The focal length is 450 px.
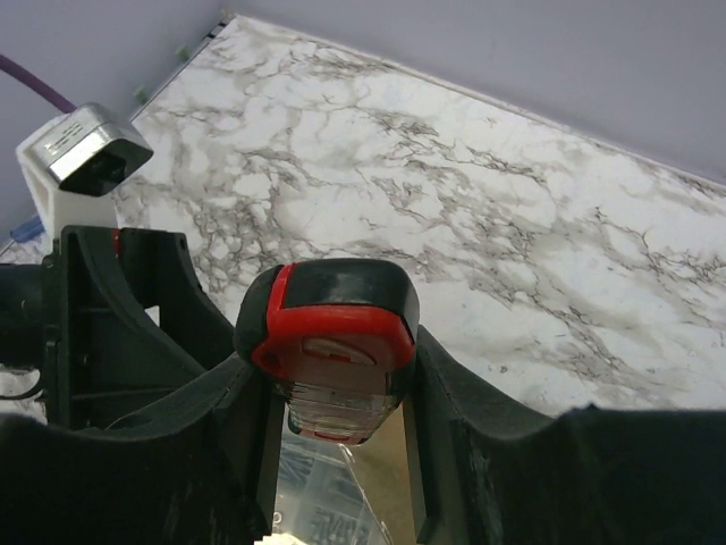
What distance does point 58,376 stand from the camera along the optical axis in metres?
0.194

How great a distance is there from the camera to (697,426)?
32 mm

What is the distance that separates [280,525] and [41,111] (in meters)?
0.643

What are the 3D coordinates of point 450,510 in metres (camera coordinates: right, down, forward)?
(0.012, 0.035, 0.065)

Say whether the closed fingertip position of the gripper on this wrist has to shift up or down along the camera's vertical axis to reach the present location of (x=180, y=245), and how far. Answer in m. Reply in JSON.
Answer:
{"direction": "up", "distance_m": 0.039}

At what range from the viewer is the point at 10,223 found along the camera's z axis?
2.157 feet

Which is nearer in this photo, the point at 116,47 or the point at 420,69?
the point at 420,69

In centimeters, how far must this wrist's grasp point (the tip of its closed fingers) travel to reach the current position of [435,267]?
34.8

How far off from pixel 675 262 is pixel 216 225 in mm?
520

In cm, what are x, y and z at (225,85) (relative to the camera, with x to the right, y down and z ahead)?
(-21.5, -28.9, 67.3)

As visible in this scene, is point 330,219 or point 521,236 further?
point 330,219

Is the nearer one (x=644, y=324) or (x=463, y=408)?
(x=463, y=408)

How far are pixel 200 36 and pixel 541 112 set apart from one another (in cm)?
59.6

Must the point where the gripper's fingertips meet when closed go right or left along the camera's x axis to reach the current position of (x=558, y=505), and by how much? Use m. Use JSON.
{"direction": "right", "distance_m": 0.020}

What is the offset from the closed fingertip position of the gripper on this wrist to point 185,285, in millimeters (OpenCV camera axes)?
(-108, -13, 131)

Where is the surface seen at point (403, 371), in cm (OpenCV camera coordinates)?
(0.8, 2.0, 9.5)

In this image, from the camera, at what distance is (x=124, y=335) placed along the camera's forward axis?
205mm

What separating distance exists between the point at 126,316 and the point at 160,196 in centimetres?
45.9

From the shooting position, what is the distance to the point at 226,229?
56.1 cm

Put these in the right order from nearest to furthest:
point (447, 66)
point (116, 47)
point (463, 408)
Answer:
point (463, 408) < point (447, 66) < point (116, 47)

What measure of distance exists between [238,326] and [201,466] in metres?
0.031

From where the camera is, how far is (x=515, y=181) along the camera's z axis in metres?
0.511

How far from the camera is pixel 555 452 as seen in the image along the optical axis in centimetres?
3.3

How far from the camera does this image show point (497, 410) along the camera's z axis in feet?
0.247

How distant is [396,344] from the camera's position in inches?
3.17

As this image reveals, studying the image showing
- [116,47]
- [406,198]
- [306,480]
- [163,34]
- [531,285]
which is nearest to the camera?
[306,480]

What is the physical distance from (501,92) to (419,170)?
0.151m
